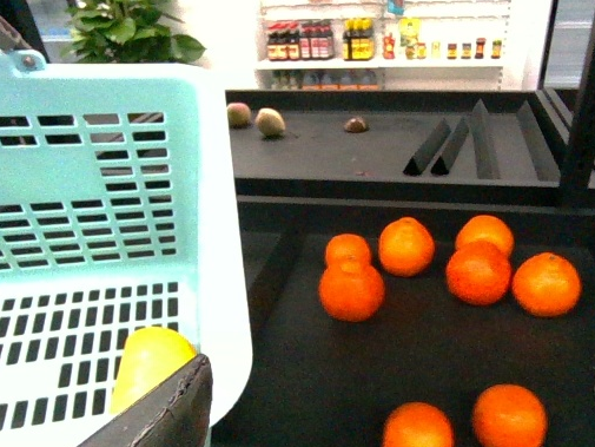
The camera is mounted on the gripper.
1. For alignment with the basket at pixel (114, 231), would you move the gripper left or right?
Left!
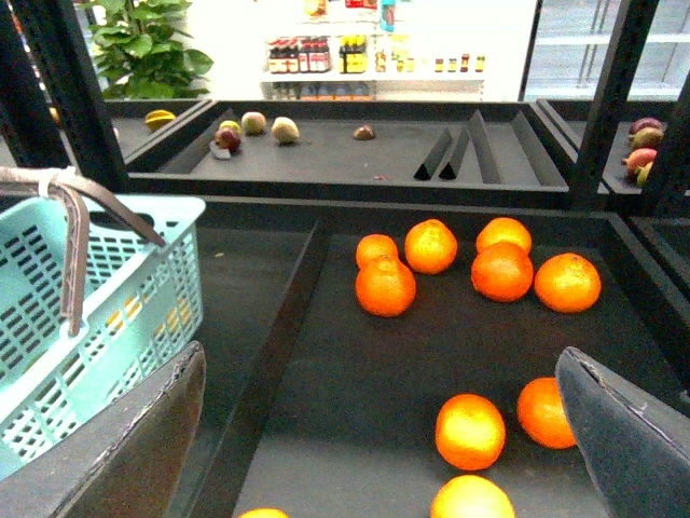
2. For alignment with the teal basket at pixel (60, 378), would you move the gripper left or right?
Left!
